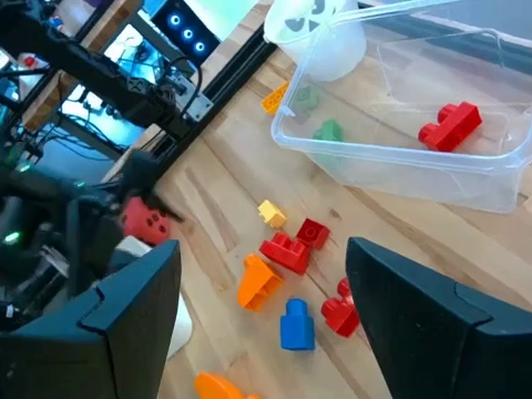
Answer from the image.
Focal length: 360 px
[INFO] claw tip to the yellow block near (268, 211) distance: 16.8 inches
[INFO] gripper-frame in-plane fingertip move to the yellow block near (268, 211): 1.4 inches to the right, then 5.9 inches down
